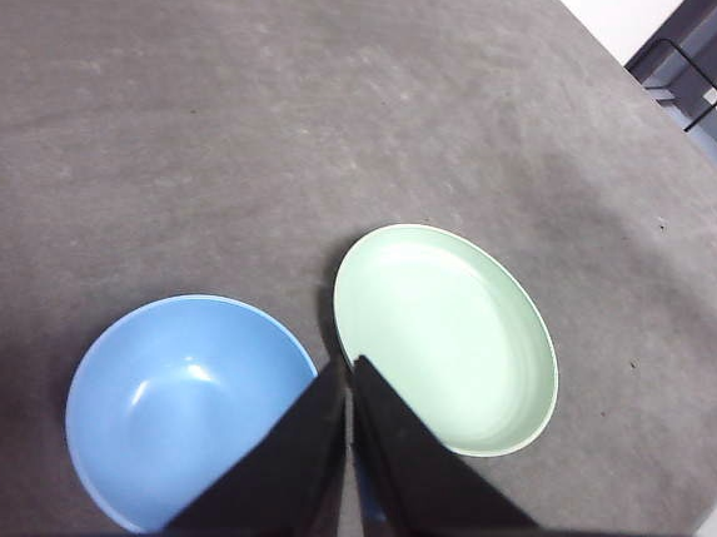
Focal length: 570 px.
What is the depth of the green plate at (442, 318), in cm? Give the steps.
Actual size ≈ 19.9 cm
Edge pixels: (351, 248), (548, 420)
Apparent size = sqrt((548 - 351)^2 + (420 - 248)^2) = 262 px
Depth = focal length * actual size / apparent size = 570 * 19.9 / 262 = 43.3 cm
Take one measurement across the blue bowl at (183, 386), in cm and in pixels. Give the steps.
Actual size ≈ 13.3 cm
Edge pixels: (79, 476), (264, 314)
Apparent size = sqrt((264 - 79)^2 + (476 - 314)^2) = 246 px
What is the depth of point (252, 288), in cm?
42.6
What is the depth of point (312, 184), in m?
0.520
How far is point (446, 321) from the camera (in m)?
0.476
